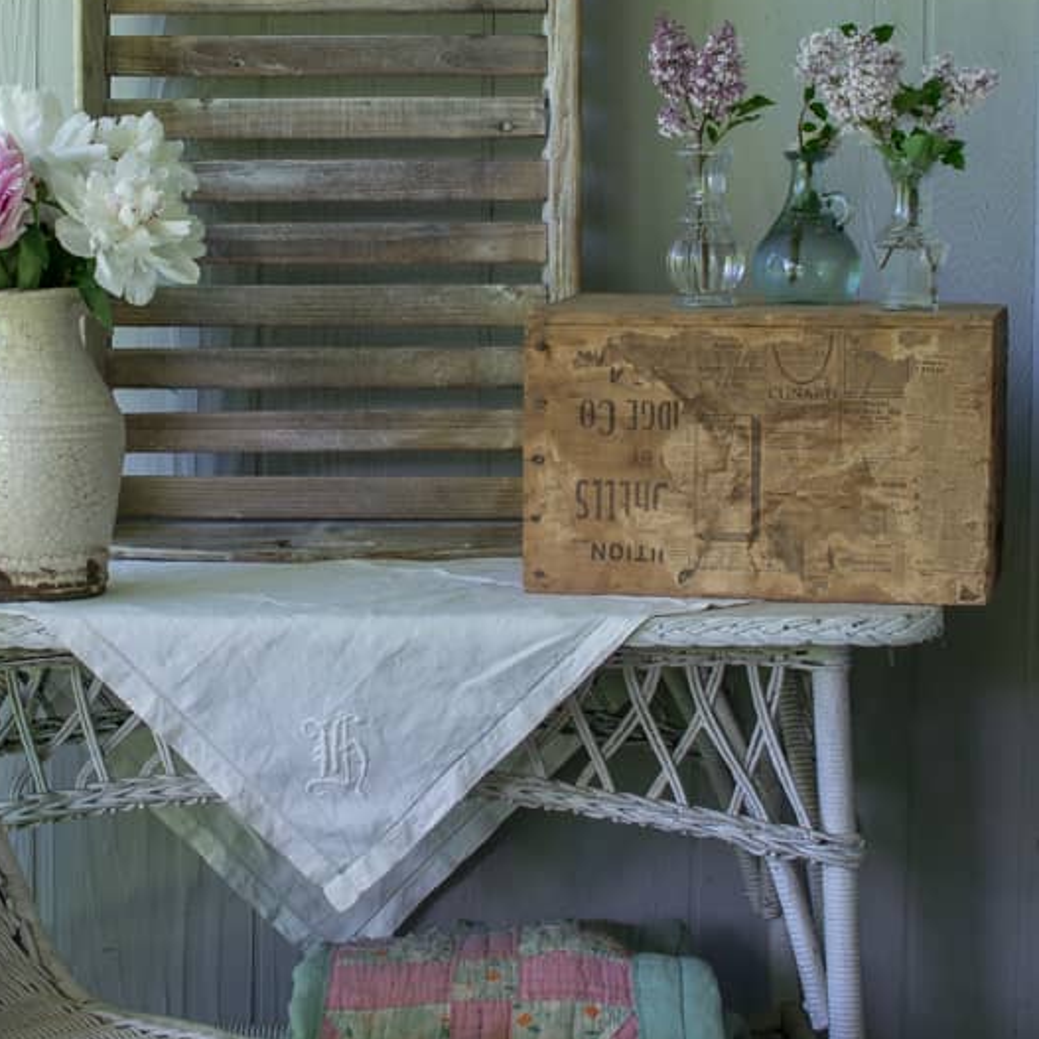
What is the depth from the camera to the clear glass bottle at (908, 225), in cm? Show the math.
Opposite edges: (909, 163), (908, 309)
Physical span across the view ≈ 12.5 cm
Apparent span = √((909 - 908)² + (309 - 163)²) = 146 px
Focal length ≈ 1980 px
Distance = focal length · physical span / apparent span = 1980 · 12.5 / 146 = 169.5 cm
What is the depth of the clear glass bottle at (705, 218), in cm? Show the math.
Opposite edges: (706, 148), (706, 305)
Physical span across the view ≈ 13.4 cm
Apparent span = 305 - 148 = 157 px
Distance = focal length · physical span / apparent span = 1980 · 13.4 / 157 = 169.0 cm
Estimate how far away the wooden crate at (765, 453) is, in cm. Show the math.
Opposite edges: (520, 443), (1001, 456)
Physical span across the view ≈ 38.2 cm
Apparent span = √((1001 - 520)² + (456 - 443)²) = 481 px
Distance = focal length · physical span / apparent span = 1980 · 38.2 / 481 = 157.2 cm
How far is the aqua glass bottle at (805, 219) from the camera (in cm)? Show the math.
Opposite edges: (797, 150), (797, 303)
Physical span across the view ≈ 13.3 cm
Apparent span = 303 - 150 = 153 px
Distance = focal length · physical span / apparent span = 1980 · 13.3 / 153 = 172.1 cm
